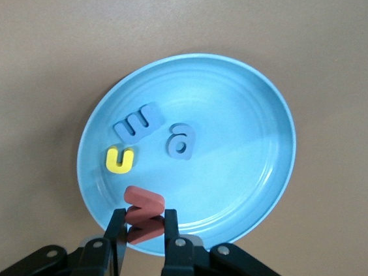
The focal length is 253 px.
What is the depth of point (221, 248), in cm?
10.9
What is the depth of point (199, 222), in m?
0.267
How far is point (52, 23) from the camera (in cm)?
19.4
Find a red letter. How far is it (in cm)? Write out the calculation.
Position in the image: (145, 215)
Edges: (125, 215), (161, 215)
Apparent span = 161 - 125 = 36 px
Physical span ~ 2.1 cm
Distance = focal length * physical span / apparent span = 253 * 2.1 / 36 = 14.8 cm
